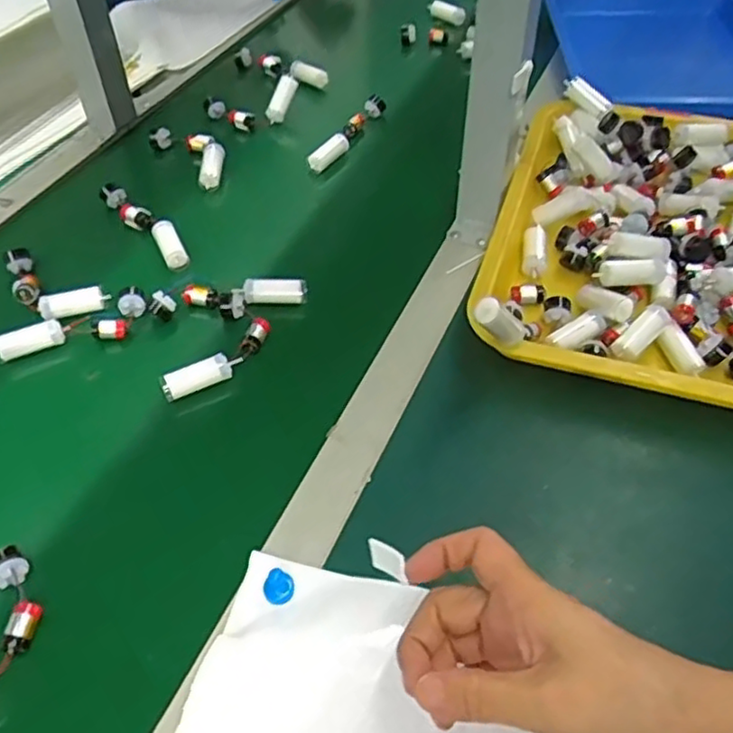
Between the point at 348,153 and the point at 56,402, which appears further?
the point at 348,153

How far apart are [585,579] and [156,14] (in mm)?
878

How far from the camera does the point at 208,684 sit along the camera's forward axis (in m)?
0.382

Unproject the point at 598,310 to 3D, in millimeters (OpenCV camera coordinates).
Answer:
(188, -46, 554)

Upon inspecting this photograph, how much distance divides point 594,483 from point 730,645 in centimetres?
12.2

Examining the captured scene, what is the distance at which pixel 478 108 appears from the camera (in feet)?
1.851

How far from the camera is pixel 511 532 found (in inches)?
17.84

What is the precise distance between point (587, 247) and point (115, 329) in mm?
401

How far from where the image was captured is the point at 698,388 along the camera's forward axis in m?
0.475

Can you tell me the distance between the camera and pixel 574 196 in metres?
0.591

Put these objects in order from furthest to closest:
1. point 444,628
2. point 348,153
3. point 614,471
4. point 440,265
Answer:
point 348,153 → point 440,265 → point 614,471 → point 444,628

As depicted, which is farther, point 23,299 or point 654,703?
point 23,299

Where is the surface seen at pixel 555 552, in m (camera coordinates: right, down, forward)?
(0.121, 0.119, 0.436)

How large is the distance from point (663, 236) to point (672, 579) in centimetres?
29.4

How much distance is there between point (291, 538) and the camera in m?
0.441

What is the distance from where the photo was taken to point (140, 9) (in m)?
0.899

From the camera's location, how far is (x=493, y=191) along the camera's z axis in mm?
617

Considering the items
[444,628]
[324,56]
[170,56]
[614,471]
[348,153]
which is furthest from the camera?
[324,56]

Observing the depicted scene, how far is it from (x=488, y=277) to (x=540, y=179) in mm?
164

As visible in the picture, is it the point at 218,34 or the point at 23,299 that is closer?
the point at 23,299

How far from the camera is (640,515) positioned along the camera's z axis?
45.3 centimetres

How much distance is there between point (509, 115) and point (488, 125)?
0.061ft

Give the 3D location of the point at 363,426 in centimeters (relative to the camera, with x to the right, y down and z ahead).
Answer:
(-0.2, 4.4, 49.9)
